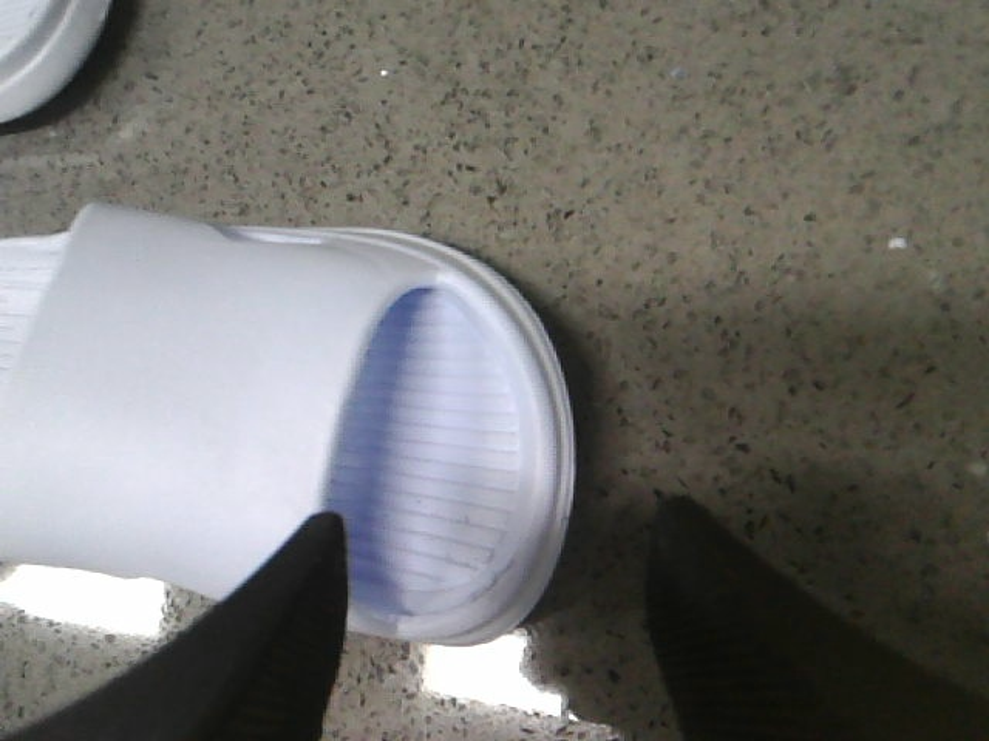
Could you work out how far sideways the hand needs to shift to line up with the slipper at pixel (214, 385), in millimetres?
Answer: left by 62 millimetres
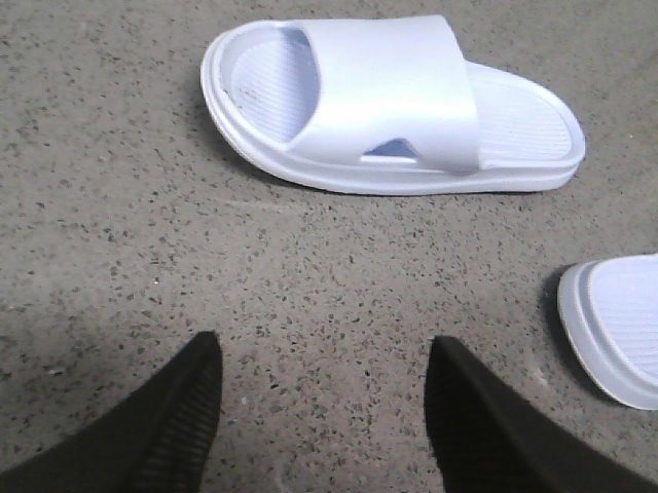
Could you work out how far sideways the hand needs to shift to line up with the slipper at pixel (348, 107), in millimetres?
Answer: right by 10 millimetres
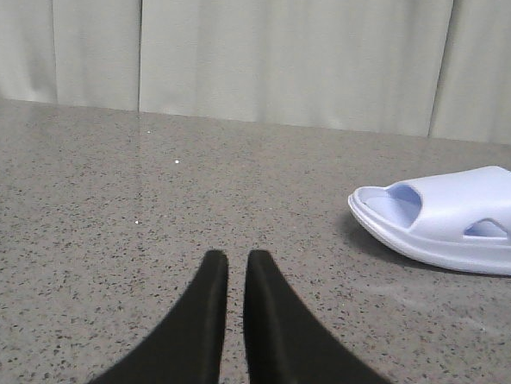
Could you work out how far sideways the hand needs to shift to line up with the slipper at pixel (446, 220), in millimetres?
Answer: right by 145 millimetres
